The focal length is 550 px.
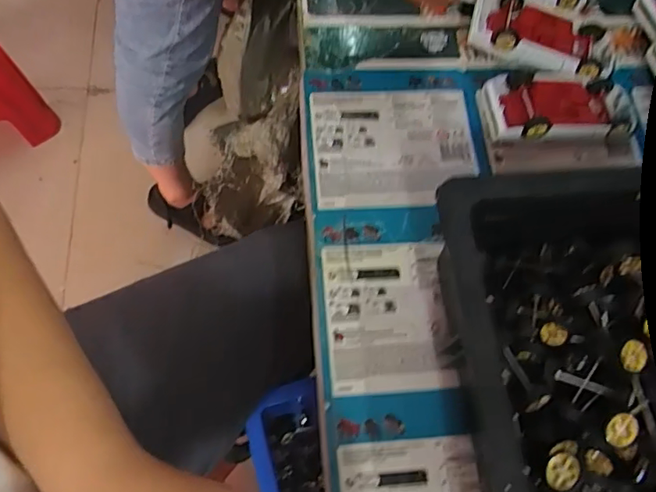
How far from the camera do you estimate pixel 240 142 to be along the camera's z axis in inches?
38.68

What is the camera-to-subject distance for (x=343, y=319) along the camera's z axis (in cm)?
39.3

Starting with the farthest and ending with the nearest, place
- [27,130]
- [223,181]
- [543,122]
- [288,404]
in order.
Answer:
[27,130], [223,181], [288,404], [543,122]

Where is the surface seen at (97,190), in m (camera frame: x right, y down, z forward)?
(-0.506, -0.121, 1.198)

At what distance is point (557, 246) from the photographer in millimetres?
399

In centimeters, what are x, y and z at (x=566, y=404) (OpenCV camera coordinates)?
(14.3, 9.5, 32.8)

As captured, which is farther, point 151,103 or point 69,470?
point 151,103

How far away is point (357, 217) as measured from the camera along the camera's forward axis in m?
0.422

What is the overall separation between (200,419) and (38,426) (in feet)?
0.693

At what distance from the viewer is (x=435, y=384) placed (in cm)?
38.0

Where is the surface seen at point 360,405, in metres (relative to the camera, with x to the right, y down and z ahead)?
(0.022, 0.109, 0.371)

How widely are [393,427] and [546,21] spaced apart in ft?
1.203

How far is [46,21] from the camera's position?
143.5 centimetres

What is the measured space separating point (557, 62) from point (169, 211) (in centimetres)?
84.6

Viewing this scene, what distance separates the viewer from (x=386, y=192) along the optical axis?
0.432m

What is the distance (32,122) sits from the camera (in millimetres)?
1156

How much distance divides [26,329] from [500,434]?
0.283 meters

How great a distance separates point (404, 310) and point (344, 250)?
64mm

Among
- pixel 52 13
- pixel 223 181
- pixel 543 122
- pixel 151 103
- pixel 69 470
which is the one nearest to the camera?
pixel 69 470

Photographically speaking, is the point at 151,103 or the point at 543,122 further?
the point at 151,103

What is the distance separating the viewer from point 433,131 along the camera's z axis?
0.458 meters

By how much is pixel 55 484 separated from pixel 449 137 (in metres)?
0.366

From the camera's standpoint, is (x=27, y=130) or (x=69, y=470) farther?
(x=27, y=130)
